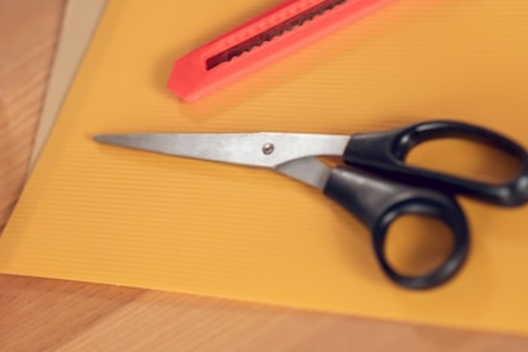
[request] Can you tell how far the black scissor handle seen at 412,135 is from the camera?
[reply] 0.467 metres
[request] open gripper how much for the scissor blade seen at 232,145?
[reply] 0.011 metres
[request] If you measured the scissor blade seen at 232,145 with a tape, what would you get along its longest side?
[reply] 0.094 metres
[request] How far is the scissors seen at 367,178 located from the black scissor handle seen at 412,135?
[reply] 0.023 metres
